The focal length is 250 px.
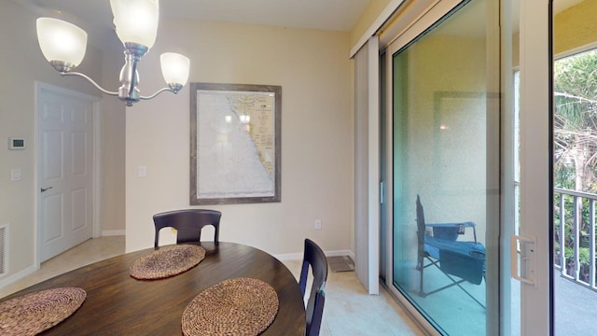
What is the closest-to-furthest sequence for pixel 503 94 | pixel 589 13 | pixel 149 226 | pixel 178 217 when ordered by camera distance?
pixel 589 13 → pixel 503 94 → pixel 178 217 → pixel 149 226

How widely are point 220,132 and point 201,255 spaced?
5.47ft

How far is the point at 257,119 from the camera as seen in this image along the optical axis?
286 centimetres

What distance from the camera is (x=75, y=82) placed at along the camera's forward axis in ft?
10.6

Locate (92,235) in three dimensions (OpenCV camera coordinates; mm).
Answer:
(-3107, 1021, 3711)

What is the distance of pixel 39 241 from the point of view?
280 centimetres

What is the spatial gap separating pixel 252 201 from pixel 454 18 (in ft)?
8.01

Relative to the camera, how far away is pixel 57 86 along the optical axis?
9.73 feet

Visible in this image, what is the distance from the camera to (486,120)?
129cm

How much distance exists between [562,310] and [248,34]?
3270mm

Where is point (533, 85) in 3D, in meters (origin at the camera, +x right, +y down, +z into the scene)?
(0.91, -0.32, 0.96)

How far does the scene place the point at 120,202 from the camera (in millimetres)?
3824

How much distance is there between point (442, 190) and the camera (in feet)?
5.49

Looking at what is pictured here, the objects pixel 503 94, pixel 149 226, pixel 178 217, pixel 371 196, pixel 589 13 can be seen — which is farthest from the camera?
pixel 149 226

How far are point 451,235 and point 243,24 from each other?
295 centimetres

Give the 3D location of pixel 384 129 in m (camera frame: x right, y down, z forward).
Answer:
(0.85, -0.38, 2.41)

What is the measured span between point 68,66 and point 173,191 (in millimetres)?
1832

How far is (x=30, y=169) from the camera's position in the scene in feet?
8.77

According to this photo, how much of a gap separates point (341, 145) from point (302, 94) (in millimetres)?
784

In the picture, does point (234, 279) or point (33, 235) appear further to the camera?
point (33, 235)

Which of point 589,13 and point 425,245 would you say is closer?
point 589,13

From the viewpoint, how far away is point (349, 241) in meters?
3.13
